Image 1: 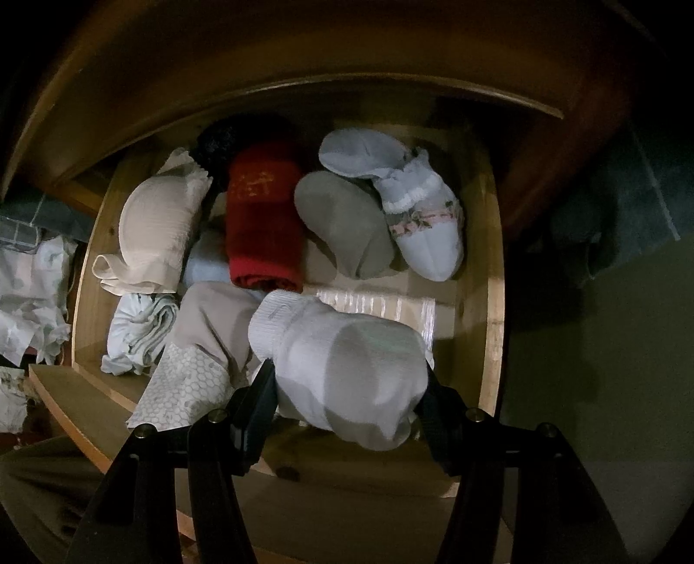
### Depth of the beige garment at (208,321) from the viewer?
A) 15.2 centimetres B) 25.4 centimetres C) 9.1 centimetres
A)

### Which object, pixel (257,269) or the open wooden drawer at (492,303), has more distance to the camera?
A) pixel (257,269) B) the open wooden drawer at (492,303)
A)

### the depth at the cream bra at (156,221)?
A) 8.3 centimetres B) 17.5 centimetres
B)

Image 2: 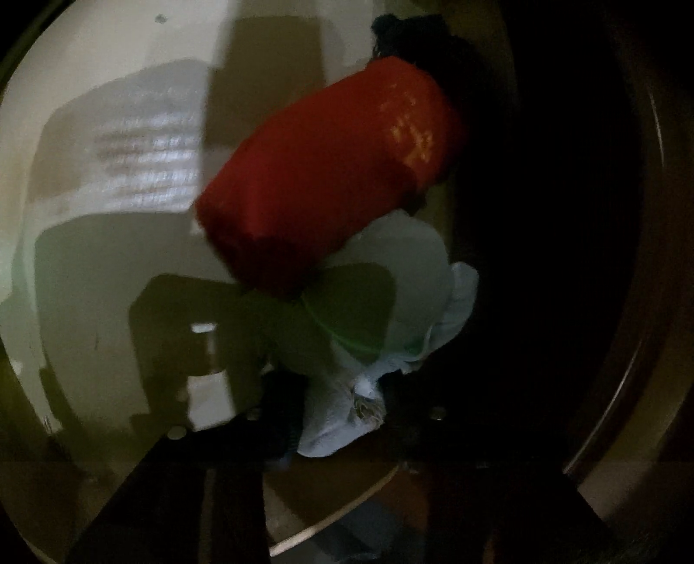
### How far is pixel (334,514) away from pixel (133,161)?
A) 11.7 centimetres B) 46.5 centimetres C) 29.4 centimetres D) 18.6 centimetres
D)

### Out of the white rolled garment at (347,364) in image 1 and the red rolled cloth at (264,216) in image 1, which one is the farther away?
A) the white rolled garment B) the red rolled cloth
B)

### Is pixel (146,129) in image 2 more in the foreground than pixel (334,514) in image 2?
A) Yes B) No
A)

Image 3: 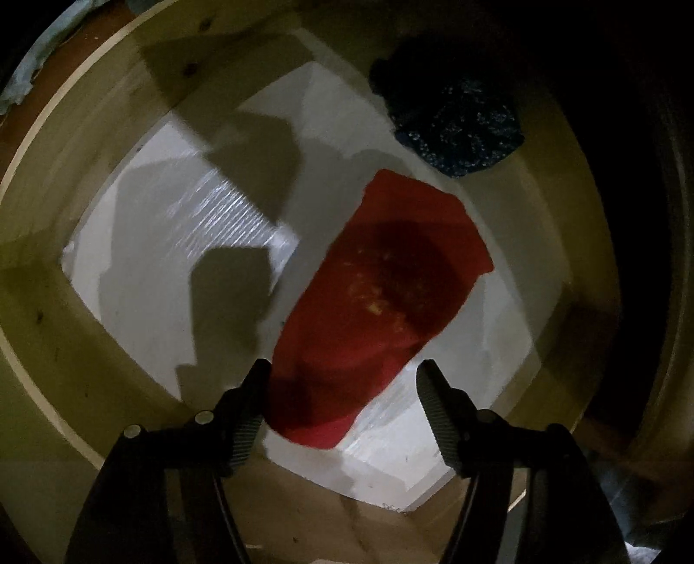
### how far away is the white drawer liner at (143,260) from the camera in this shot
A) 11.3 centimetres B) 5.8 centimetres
A)

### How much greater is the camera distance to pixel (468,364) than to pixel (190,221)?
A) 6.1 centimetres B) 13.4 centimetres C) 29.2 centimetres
A)

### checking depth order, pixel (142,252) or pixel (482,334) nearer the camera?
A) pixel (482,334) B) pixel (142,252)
B)

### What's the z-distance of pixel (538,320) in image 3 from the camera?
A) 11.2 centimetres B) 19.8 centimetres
B)

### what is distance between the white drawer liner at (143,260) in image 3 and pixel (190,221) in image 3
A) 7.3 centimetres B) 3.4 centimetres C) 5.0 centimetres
B)

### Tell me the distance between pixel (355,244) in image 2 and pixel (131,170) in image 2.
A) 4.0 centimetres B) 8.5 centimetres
B)

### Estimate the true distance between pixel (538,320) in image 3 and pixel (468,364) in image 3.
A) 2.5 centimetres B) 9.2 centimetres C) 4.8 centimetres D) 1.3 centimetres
B)

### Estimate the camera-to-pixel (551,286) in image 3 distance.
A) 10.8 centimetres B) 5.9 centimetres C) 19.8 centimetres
C)

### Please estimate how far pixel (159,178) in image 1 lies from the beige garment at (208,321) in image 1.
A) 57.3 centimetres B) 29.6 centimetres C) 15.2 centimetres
C)

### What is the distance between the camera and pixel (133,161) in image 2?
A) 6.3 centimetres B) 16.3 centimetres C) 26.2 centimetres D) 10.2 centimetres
A)

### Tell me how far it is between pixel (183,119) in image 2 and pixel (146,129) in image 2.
1.5 centimetres.

